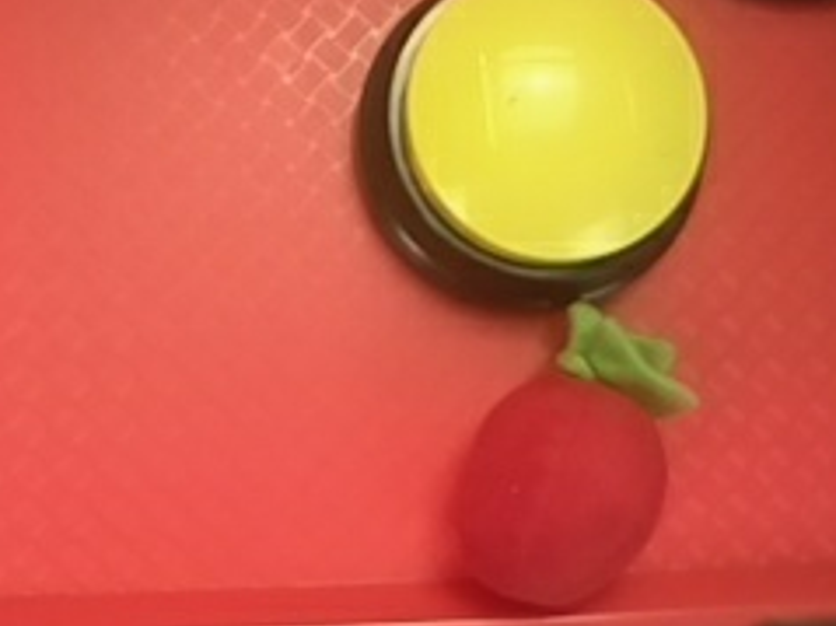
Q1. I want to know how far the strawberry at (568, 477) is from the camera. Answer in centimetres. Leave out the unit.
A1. 25.6

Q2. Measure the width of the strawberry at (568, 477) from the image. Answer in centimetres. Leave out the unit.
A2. 4.4

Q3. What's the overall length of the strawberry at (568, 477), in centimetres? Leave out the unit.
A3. 6.7

